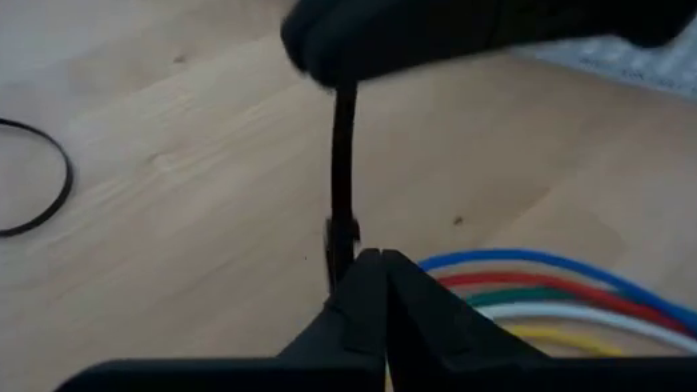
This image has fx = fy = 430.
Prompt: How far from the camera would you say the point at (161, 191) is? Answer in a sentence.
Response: From the viewpoint of this photo, the point at (161, 191) is 0.196 meters away.

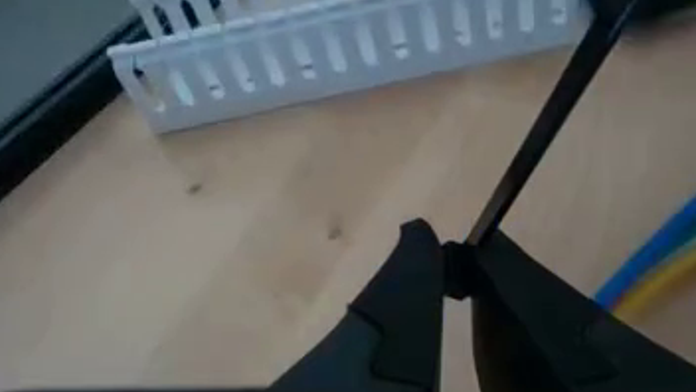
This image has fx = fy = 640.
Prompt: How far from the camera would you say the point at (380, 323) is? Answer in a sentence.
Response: From the viewpoint of this photo, the point at (380, 323) is 0.072 meters away.

